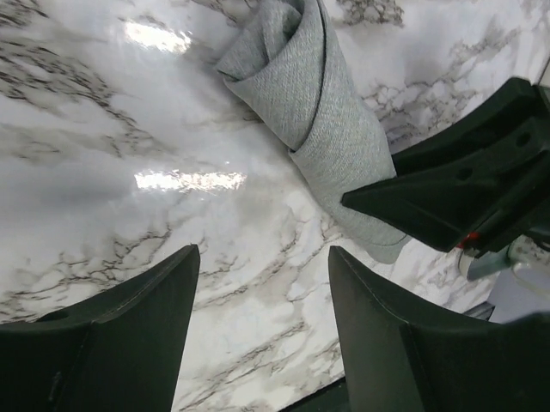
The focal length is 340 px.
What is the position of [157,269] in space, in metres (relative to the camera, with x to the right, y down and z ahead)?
(-0.040, 0.020, 0.112)

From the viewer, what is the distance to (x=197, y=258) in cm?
14.9

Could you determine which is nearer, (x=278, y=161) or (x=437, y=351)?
(x=437, y=351)

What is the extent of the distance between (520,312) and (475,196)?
66.1 centimetres

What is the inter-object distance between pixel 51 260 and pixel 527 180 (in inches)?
9.57

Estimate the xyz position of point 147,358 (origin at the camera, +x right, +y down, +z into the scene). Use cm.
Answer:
(-3.6, 4.1, 9.2)

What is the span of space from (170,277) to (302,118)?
0.109 meters

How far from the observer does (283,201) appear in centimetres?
23.8

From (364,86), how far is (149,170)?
16.1 centimetres

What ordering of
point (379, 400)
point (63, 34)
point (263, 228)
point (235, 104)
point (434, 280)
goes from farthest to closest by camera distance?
point (434, 280)
point (263, 228)
point (235, 104)
point (63, 34)
point (379, 400)

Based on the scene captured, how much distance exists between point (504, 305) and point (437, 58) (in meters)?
0.646

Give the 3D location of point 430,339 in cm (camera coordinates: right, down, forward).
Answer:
(2.4, 2.0, 5.2)

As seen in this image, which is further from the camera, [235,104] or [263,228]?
[263,228]

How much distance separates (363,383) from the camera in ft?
0.303

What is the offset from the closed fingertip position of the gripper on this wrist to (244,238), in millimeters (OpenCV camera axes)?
(-16, 0, 80)

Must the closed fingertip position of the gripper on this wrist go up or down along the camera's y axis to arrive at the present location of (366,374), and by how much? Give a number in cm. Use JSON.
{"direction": "down", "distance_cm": 2.6}

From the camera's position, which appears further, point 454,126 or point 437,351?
point 454,126

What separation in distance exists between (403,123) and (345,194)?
102mm

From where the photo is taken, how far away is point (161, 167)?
176 millimetres

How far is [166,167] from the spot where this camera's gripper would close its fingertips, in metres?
0.072

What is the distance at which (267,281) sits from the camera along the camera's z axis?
0.262 m

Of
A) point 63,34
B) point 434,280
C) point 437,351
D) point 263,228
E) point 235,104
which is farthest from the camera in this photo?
point 434,280

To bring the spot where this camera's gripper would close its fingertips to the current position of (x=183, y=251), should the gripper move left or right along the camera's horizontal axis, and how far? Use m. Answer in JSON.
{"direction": "left", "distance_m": 0.031}

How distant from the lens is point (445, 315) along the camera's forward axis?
0.240 ft

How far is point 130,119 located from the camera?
158 mm

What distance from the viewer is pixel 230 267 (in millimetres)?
233

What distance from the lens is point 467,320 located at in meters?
0.069
